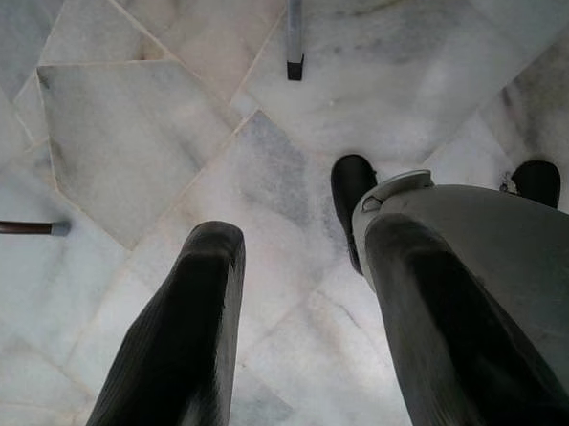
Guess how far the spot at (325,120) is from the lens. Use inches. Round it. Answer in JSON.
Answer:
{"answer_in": 24}
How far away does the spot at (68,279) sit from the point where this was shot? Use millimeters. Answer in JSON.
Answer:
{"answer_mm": 701}
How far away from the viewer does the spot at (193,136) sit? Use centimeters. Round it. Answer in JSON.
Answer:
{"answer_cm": 63}
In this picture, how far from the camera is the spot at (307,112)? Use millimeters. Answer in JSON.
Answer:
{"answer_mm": 599}
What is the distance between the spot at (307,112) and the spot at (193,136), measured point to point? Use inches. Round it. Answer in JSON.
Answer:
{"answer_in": 7}
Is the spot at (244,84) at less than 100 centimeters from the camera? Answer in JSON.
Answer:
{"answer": true}
